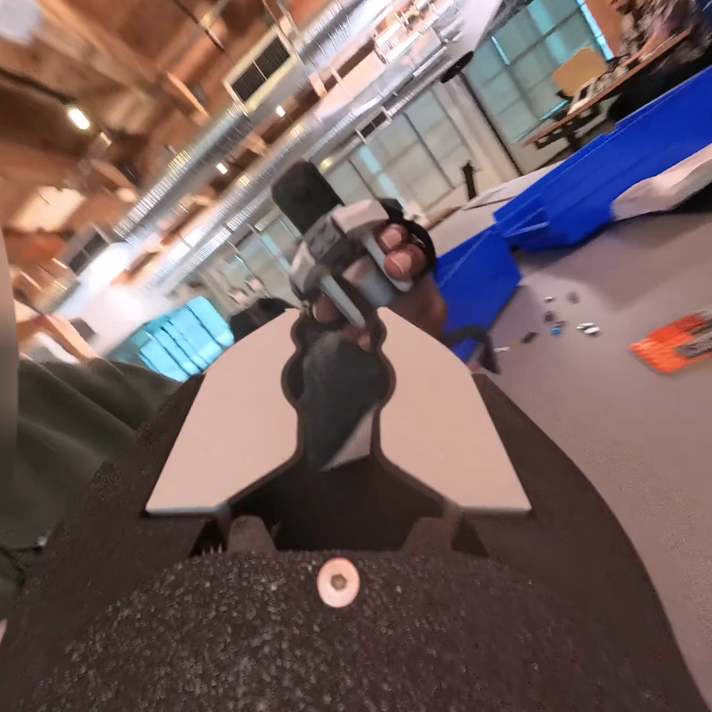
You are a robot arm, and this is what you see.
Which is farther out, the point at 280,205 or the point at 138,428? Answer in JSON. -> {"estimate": "point at 138,428"}
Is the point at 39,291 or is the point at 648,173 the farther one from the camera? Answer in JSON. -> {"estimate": "point at 39,291"}
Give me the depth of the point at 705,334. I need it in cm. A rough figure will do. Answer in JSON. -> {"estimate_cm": 27}
